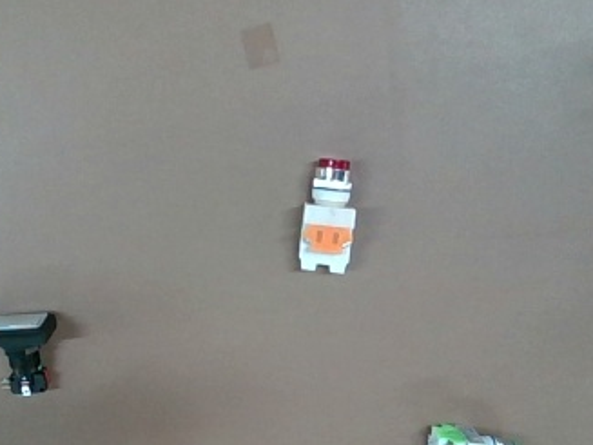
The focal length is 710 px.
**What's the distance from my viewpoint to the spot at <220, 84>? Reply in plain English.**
The spot at <220, 84> is at a depth of 52.4 cm.

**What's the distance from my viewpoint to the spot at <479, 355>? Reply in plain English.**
The spot at <479, 355> is at a depth of 55.4 cm.

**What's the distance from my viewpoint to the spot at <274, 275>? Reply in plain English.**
The spot at <274, 275> is at a depth of 54.1 cm.

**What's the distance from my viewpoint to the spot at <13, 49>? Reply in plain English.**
The spot at <13, 49> is at a depth of 51.4 cm.

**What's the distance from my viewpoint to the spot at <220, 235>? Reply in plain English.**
The spot at <220, 235> is at a depth of 53.6 cm.

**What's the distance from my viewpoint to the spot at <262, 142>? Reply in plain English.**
The spot at <262, 142> is at a depth of 53.0 cm.

